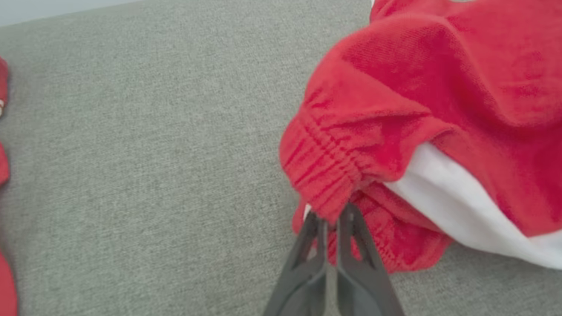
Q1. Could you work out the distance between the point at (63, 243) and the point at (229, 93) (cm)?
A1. 10.4

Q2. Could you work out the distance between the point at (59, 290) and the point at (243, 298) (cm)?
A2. 7.0

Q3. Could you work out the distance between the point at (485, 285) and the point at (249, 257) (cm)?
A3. 9.1

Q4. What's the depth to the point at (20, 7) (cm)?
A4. 43.6

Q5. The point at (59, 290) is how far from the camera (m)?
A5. 0.142

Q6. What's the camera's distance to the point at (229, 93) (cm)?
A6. 20.4

